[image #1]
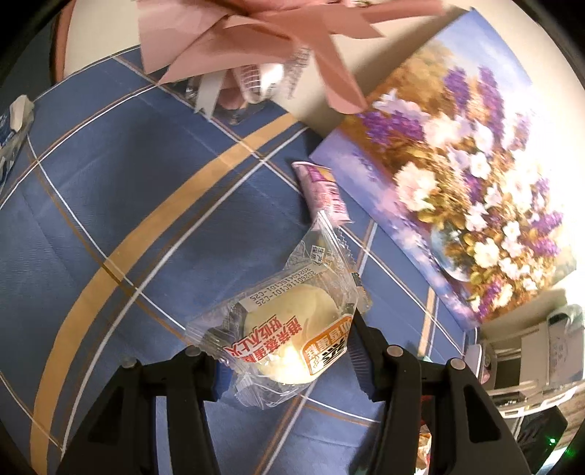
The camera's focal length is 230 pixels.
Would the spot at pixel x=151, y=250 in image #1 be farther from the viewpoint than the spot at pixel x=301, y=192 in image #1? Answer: No
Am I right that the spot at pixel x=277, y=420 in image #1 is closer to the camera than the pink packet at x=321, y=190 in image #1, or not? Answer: Yes
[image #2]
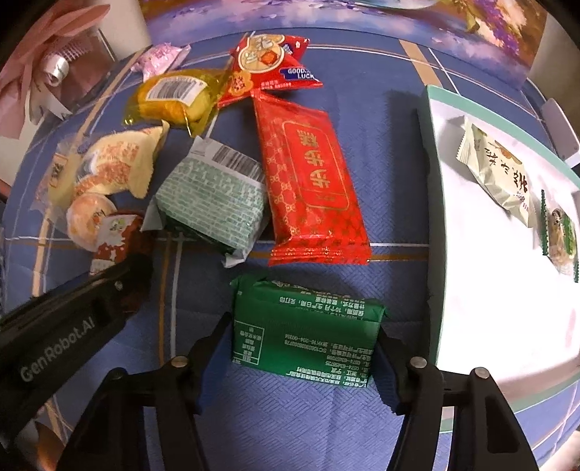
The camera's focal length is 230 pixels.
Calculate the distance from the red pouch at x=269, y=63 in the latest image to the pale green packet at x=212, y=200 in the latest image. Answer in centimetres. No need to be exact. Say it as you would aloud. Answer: Eleven centimetres
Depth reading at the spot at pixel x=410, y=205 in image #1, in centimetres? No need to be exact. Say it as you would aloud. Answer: Thirty-three centimetres
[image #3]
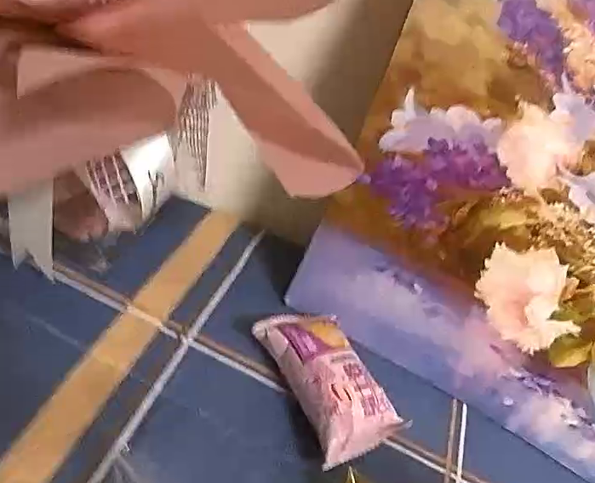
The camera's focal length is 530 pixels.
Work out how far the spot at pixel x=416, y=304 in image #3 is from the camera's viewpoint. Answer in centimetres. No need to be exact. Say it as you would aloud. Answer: Thirty-six centimetres
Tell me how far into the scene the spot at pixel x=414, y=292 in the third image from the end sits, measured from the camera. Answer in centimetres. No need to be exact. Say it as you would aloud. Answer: Thirty-seven centimetres
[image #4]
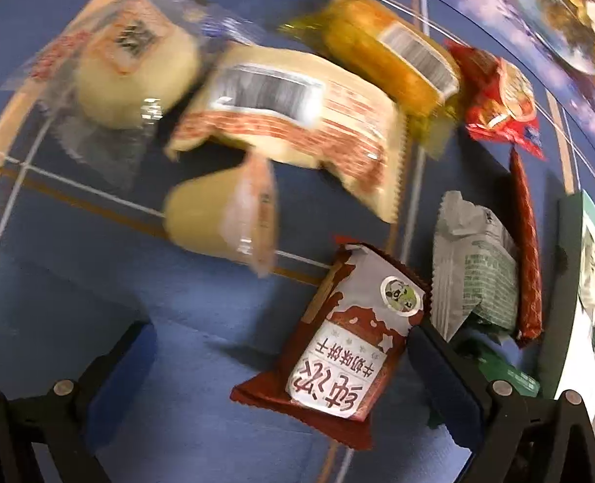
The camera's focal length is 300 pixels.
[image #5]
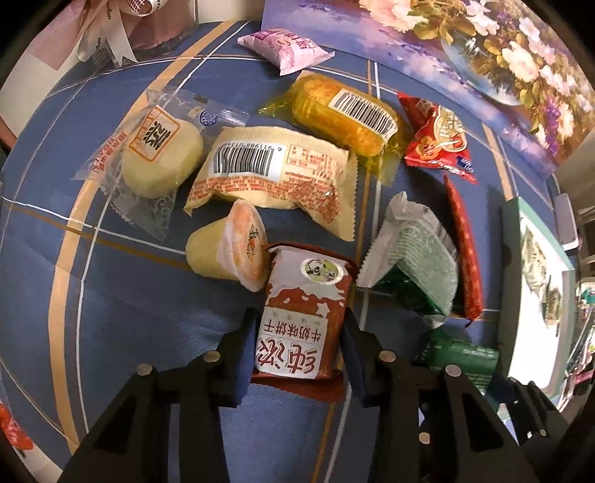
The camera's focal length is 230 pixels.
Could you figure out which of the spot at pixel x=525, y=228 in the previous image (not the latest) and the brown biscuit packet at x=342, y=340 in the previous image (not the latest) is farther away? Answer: The spot at pixel x=525, y=228 in the previous image (not the latest)
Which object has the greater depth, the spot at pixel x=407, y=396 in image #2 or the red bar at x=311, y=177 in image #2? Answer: The red bar at x=311, y=177 in image #2
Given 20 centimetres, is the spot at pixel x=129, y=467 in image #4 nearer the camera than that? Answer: Yes
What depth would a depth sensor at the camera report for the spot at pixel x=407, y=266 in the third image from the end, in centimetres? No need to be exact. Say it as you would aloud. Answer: Thirty-six centimetres
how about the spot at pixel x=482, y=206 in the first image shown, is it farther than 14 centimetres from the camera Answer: Yes
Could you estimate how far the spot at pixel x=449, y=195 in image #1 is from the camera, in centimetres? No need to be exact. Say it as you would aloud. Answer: Twenty-nine centimetres
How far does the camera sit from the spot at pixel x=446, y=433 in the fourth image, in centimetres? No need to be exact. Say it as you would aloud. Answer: Thirteen centimetres
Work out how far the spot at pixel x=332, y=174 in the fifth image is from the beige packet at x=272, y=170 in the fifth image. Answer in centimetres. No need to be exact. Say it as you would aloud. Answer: Three centimetres
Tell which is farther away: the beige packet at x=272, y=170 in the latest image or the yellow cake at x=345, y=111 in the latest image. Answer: The yellow cake
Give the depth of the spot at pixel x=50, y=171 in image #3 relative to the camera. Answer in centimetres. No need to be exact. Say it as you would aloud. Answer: Nineteen centimetres
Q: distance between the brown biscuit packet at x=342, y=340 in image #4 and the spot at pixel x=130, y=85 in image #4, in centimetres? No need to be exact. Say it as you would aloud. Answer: Twelve centimetres
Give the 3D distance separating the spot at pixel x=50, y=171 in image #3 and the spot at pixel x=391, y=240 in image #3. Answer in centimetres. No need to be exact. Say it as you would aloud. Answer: Twenty-three centimetres
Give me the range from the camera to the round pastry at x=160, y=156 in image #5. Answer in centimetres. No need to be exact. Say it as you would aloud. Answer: Ten centimetres
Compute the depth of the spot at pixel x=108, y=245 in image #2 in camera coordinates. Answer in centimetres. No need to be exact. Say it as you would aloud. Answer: Twelve centimetres
